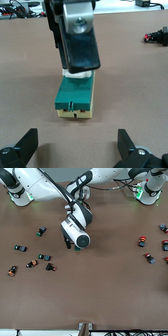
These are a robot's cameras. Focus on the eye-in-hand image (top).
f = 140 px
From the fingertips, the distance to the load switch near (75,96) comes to 0.05 m.
